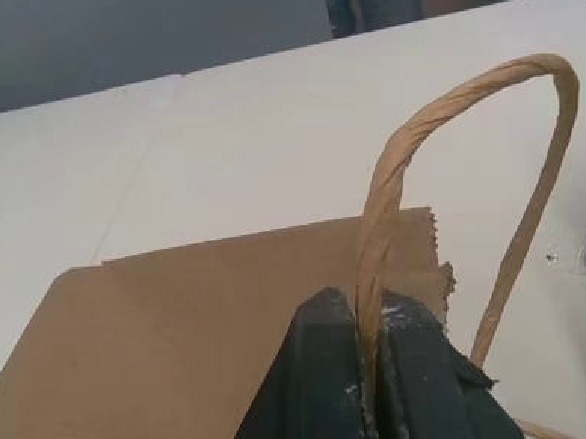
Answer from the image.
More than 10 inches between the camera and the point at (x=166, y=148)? yep
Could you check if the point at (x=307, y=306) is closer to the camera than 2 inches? nope
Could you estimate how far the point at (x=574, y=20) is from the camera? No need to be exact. 20 inches
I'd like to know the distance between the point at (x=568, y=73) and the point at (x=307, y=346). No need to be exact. 3 inches
